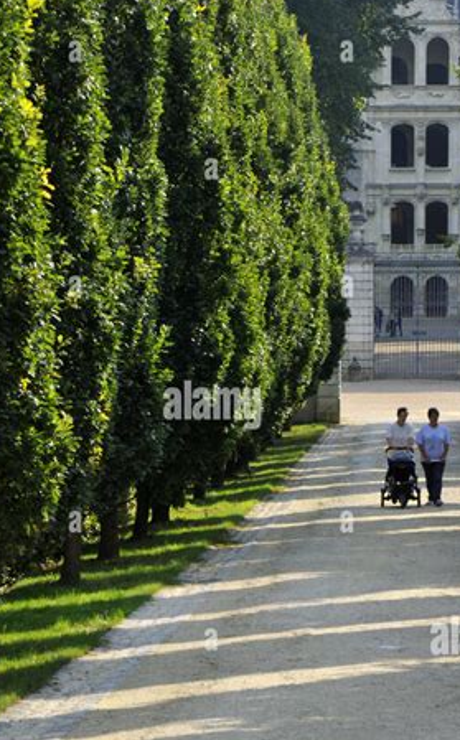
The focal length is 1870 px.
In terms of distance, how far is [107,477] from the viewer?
76.0ft

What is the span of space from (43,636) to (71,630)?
393 millimetres

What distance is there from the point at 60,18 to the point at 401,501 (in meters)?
13.8

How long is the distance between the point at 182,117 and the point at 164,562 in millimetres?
7029

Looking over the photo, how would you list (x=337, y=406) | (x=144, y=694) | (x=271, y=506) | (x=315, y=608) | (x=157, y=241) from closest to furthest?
(x=144, y=694)
(x=315, y=608)
(x=157, y=241)
(x=271, y=506)
(x=337, y=406)

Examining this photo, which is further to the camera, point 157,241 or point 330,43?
point 330,43

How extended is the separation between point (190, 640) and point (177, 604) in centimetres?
260

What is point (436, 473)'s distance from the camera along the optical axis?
104ft

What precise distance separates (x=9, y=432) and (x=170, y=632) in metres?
3.60

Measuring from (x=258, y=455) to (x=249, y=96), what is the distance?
9.32m

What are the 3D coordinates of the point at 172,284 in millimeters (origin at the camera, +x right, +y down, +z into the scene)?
(-833, -1236, 27115)

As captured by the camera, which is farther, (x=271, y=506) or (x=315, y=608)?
(x=271, y=506)

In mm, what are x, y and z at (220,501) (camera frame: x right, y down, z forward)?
(-179, 2385, 33836)

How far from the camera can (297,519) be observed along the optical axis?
30437 millimetres

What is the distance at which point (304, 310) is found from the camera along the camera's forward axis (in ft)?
142

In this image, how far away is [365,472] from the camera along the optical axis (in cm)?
3997

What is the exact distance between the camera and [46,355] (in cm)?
1768

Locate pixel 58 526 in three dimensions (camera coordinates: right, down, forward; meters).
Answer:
(-1.80, 1.65, 19.65)

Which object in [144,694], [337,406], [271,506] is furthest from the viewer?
[337,406]

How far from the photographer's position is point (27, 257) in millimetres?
17541

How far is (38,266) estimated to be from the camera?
17571 millimetres

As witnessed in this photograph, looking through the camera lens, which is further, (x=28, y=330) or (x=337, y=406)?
(x=337, y=406)

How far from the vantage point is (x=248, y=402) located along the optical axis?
97.6ft
